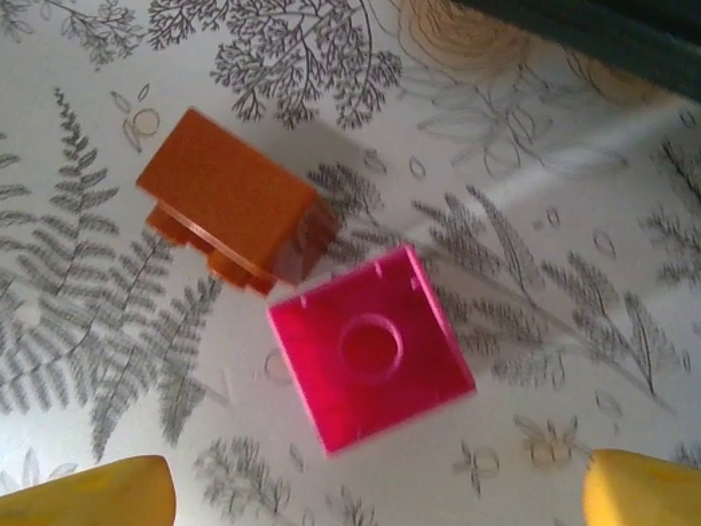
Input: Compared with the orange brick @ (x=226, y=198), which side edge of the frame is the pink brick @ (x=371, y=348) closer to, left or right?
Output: Right
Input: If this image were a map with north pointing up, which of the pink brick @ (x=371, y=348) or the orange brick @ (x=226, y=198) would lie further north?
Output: The orange brick
